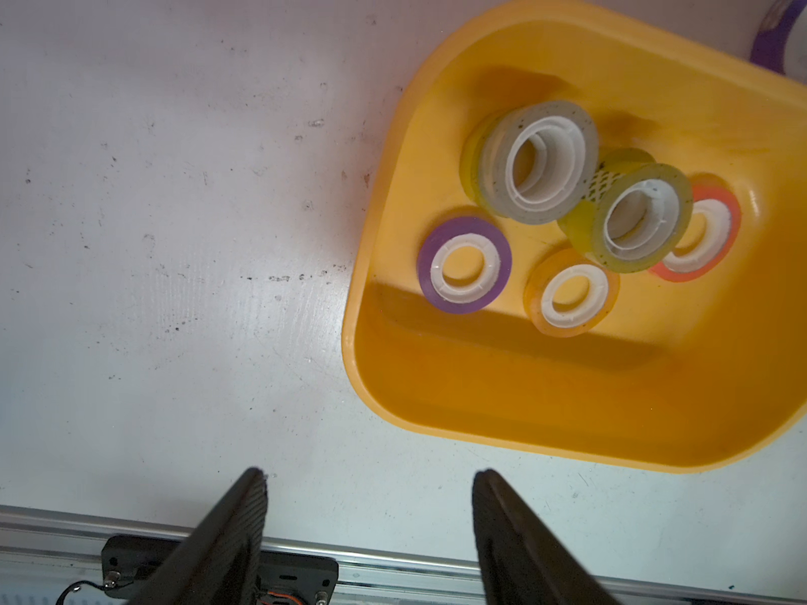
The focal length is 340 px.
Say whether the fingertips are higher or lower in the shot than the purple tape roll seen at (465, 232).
In the shot, the fingertips appear lower than the purple tape roll seen at (465, 232).
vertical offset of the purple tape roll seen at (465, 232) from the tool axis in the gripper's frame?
The TCP, moving up or down in the end effector's frame to center on the purple tape roll seen at (465, 232), needs to go 35 mm up.
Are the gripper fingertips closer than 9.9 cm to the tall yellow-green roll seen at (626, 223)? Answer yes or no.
No
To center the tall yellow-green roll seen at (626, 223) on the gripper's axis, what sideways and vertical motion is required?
Move the gripper 131 mm to the right and 43 mm up.
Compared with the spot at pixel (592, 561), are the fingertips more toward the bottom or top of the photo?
The fingertips are nearer the top of the photo than the spot at pixel (592, 561).
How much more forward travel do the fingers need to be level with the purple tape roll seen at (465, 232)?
Roughly 117 mm.
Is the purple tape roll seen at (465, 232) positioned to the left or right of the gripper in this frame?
Confirmed: right.
